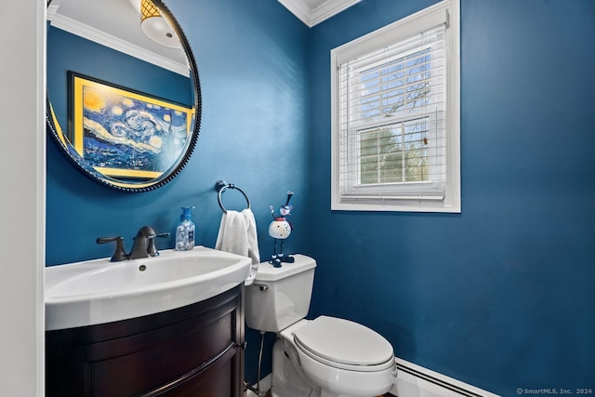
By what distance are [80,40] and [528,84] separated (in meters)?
1.82

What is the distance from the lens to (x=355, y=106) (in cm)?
176

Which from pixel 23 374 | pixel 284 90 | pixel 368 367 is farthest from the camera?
pixel 284 90

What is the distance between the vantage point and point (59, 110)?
0.90 meters

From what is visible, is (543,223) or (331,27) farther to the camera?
(331,27)

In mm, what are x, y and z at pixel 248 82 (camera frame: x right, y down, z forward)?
(-280, -668, 1525)

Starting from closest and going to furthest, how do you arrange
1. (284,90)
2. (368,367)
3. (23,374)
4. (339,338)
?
(23,374) < (368,367) < (339,338) < (284,90)

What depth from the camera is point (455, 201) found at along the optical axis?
4.46 feet

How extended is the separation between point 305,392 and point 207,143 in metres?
1.38

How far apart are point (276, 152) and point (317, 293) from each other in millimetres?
1033

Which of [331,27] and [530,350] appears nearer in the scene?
[530,350]

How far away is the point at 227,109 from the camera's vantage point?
55.6 inches

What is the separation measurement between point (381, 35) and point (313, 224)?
1278 millimetres

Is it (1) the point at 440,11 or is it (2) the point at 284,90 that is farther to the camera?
(2) the point at 284,90

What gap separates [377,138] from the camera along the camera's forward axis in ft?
5.48

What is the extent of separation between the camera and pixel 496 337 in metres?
1.25

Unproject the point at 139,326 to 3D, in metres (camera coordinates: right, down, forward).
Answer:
(-0.39, 0.31, 0.65)

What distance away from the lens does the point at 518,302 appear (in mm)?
1196

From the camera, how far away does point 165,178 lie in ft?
3.78

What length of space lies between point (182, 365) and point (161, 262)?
0.41m

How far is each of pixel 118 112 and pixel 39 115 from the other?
2.66 feet

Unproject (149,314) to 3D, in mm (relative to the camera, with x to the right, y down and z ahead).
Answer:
(-368, 288, 658)

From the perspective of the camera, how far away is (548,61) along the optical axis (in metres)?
1.14
